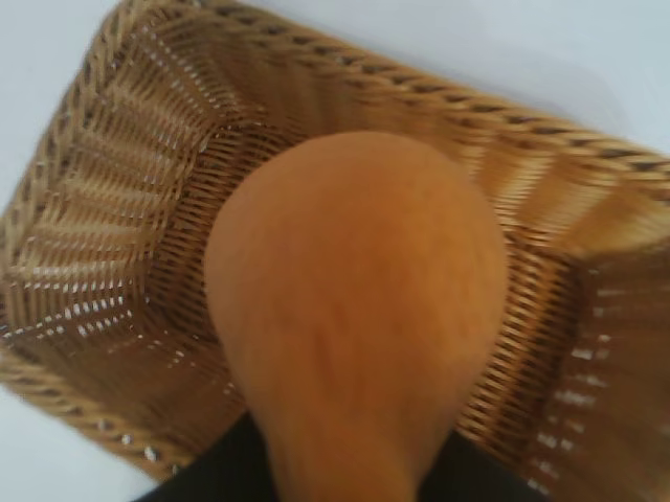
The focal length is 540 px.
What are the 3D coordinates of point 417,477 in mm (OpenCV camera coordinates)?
(10, 30, 69)

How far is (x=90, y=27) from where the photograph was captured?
0.302m

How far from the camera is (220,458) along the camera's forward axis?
73mm

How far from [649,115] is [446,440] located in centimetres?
23.8

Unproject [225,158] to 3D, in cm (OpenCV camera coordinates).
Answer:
(-5.6, -4.0, 26.5)

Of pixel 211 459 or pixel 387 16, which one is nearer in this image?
pixel 211 459

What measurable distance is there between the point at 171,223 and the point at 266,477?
21.5 cm

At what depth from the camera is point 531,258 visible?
252 mm

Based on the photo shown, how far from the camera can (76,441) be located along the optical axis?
27.5cm

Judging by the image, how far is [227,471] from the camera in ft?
0.229

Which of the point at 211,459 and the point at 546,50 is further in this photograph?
the point at 546,50

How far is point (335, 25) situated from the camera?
0.927ft

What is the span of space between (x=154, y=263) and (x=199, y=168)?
0.170ft

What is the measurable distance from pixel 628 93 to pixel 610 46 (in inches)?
0.99

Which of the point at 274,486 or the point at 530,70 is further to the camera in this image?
the point at 530,70

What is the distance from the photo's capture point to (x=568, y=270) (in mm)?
250

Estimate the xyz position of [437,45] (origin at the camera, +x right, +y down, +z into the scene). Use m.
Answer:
(0.050, -0.098, 0.273)

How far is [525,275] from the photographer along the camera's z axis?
0.253 meters

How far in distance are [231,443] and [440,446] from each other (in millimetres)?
30

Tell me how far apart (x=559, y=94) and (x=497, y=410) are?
0.154 m

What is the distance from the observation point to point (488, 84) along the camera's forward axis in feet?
0.878
